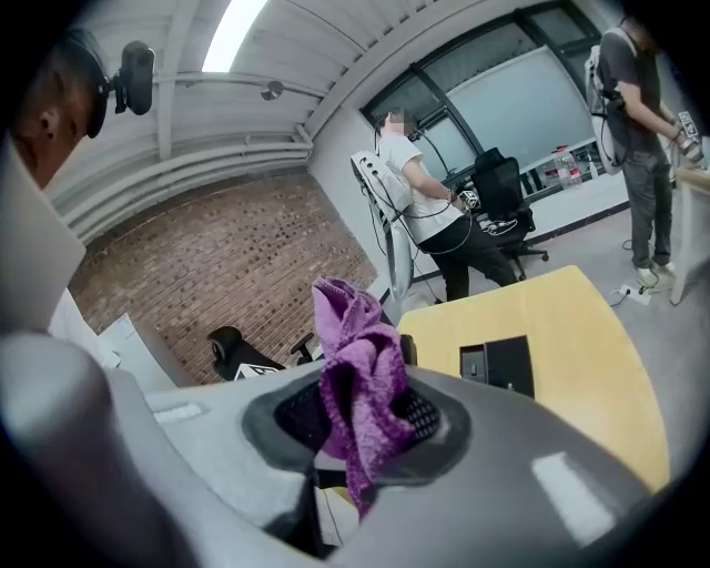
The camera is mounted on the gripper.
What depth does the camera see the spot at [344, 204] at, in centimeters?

224.9 centimeters

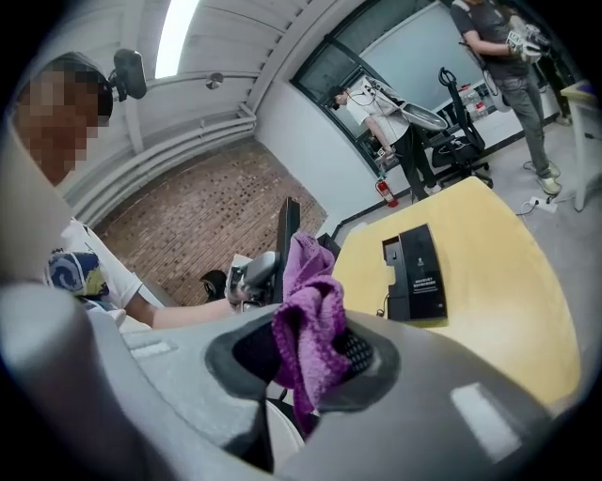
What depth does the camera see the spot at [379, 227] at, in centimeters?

54.1 centimeters

